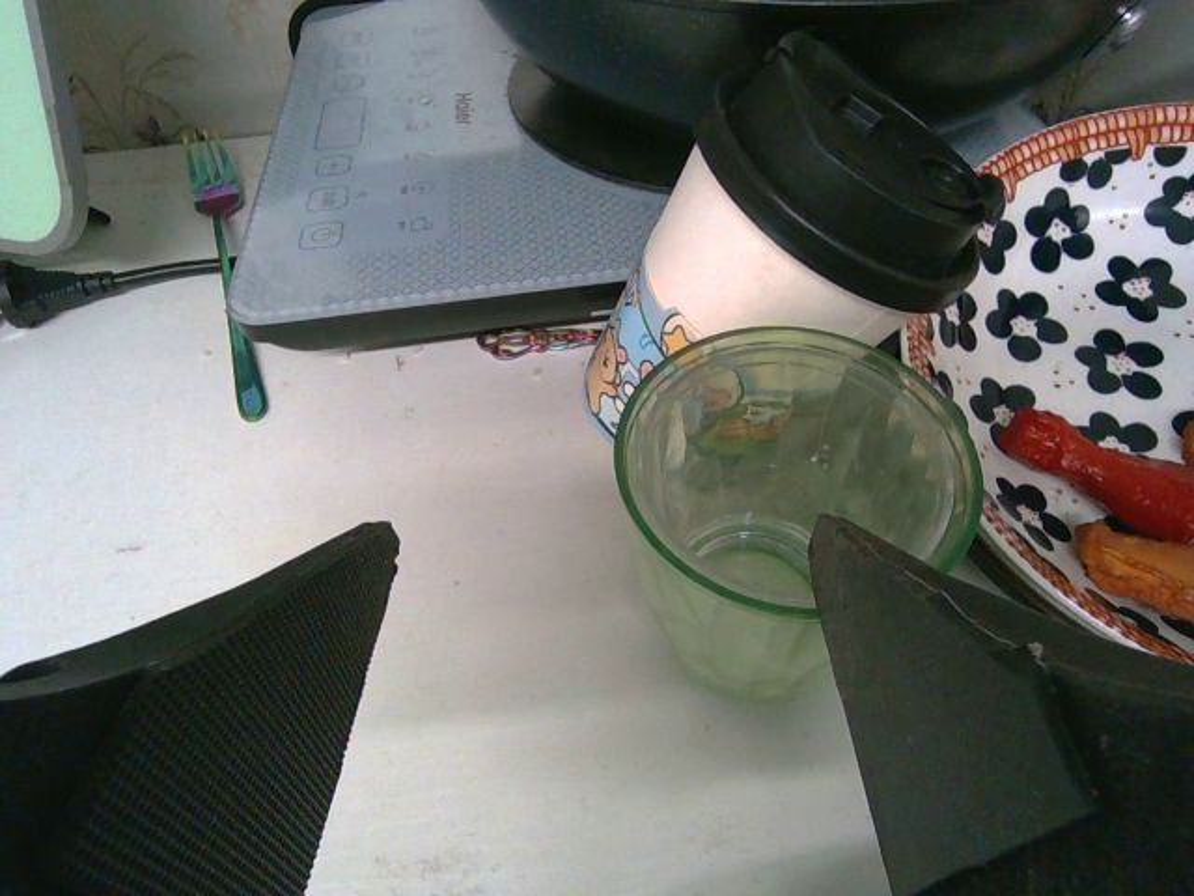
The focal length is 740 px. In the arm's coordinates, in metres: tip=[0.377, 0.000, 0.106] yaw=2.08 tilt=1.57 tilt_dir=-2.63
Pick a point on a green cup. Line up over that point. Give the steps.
Green cup: at (760, 430)
Where the gripper would land: (604, 716)
Offset right in the picture ≈ 0.049 m
Offset up in the picture ≈ 0.062 m
Picture right, in the arm's axes = (cos(yaw), sin(yaw)) = (cos(2.08), sin(2.08)) = (-0.487, 0.873)
Picture up, in the arm's axes = (-sin(yaw), cos(yaw)) = (-0.873, -0.487)
Move = offset right × picture right + offset up × picture up = 0.049 × (-0.487, 0.873) + 0.062 × (-0.873, -0.487) = (-0.078, 0.013) m
Target = tip + move = (0.377, 0.000) + (-0.078, 0.013) = (0.299, 0.013) m
Length of the move = √((-0.078)² + 0.013²) = 0.079 m
Lined up already (within 0.02 m)? 0.079 ≥ 0.02, so no
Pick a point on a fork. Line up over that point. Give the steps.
Fork: at (217, 195)
Where the gripper would land: (604, 716)
Offset right in the picture ≈ -0.206 m
Offset up in the picture ≈ 0.271 m
Picture right, in the arm's axes = (cos(yaw), sin(yaw)) = (cos(2.08), sin(2.08)) = (-0.487, 0.873)
Picture up, in the arm's axes = (-sin(yaw), cos(yaw)) = (-0.873, -0.487)
Move = offset right × picture right + offset up × picture up = -0.206 × (-0.487, 0.873) + 0.271 × (-0.873, -0.487) = (-0.136, -0.312) m
Target = tip + move = (0.377, 0.000) + (-0.136, -0.312) = (0.241, -0.312) m
Length of the move = √((-0.136)² + (-0.312)²) = 0.340 m
Lined up already (within 0.02 m)? 0.340 ≥ 0.02, so no
